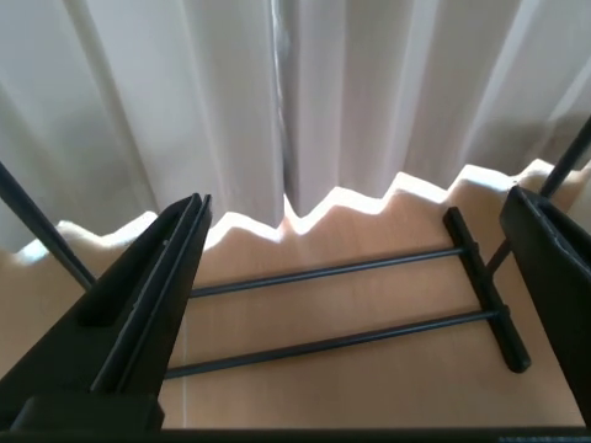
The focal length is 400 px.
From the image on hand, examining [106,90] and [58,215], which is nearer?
[106,90]

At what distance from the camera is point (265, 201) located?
91.8 cm

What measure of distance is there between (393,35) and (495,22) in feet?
0.603

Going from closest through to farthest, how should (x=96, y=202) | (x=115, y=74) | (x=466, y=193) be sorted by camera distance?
(x=115, y=74) < (x=96, y=202) < (x=466, y=193)

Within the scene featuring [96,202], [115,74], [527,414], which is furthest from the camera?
[96,202]

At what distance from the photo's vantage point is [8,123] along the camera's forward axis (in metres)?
0.700

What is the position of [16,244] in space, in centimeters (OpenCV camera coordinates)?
(-62.2, 5.1, 95.2)

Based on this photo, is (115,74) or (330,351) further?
(330,351)

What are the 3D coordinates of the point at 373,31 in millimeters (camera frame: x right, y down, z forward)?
(131, -318, 664)

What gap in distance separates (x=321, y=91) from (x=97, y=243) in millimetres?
638

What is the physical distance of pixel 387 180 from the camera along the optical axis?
0.973 metres

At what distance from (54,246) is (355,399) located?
567mm

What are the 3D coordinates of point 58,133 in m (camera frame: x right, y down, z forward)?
(-0.405, -0.151, 0.724)

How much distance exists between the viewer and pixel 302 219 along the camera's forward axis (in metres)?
1.015

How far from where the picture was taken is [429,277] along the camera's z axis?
910 mm

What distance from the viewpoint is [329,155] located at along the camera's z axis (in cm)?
88.9

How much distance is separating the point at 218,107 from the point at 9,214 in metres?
0.520

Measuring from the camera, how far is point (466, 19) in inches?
26.80

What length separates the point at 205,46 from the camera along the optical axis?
0.640 m

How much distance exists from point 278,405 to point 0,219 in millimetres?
690

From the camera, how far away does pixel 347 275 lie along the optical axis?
3.026ft

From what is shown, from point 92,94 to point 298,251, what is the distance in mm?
521

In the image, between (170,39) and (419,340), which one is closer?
(170,39)
